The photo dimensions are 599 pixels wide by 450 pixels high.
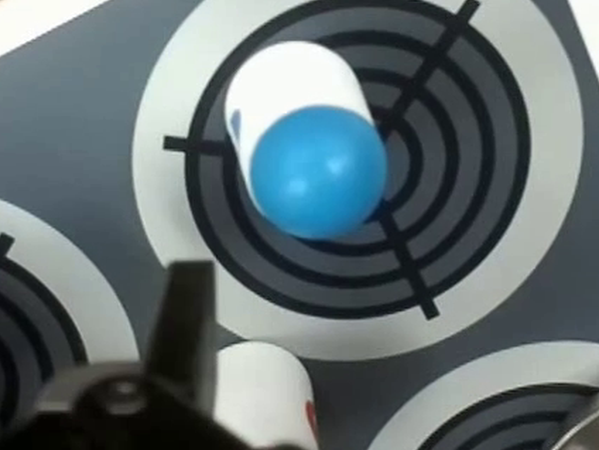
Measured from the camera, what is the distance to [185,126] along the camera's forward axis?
0.858 feet

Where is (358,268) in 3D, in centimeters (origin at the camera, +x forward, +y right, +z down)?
(28.2, 1.6, 1.2)

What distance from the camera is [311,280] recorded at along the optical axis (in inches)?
11.14

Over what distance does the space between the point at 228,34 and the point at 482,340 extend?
0.114 meters

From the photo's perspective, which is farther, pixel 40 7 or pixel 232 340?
pixel 232 340

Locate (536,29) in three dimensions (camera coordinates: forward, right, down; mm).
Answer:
(258, 59, -49)

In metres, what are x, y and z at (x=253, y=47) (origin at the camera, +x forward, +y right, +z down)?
(0.254, -0.011, -0.044)

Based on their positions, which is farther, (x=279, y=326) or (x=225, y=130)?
(x=279, y=326)

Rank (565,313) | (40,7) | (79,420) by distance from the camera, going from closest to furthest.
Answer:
(79,420) → (40,7) → (565,313)

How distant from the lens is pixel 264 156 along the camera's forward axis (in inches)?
8.35

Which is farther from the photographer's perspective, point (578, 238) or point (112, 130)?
point (578, 238)

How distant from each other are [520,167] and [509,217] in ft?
0.048

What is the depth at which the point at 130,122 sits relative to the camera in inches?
10.22

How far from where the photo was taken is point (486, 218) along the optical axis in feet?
0.915

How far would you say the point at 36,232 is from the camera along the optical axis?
270mm

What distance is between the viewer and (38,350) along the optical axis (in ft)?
0.936

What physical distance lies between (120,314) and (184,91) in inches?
2.60

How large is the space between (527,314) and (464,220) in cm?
3.7

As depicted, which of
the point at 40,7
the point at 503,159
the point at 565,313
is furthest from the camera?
the point at 565,313

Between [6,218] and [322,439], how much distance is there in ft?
0.364

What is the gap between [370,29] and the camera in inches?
10.01

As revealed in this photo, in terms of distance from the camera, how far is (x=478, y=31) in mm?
257

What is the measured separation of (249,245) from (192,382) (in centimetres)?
15.1
